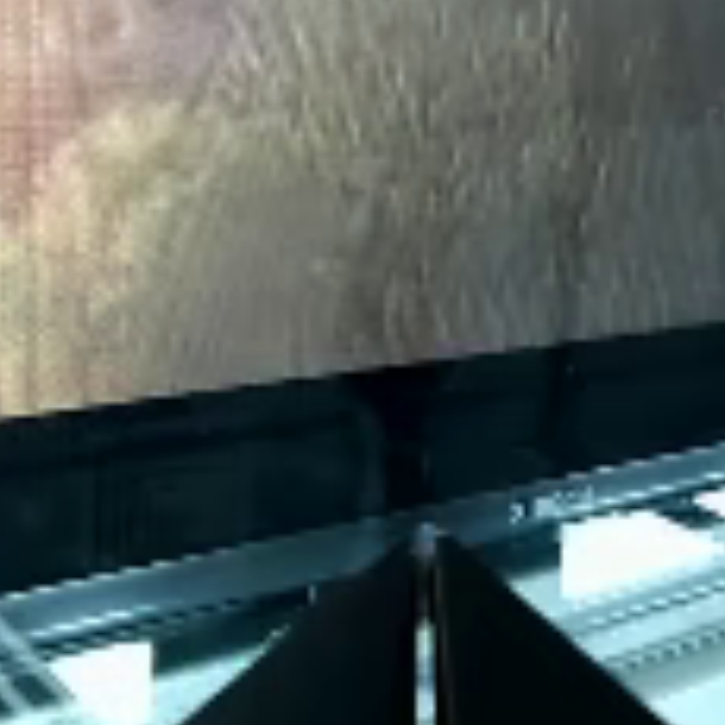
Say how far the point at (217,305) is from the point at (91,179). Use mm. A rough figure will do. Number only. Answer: 37
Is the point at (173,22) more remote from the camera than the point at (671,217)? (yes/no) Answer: No.
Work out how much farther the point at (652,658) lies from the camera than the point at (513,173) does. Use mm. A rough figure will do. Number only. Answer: 81
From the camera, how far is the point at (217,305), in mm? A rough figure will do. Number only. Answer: 289
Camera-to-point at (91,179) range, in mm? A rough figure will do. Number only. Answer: 266
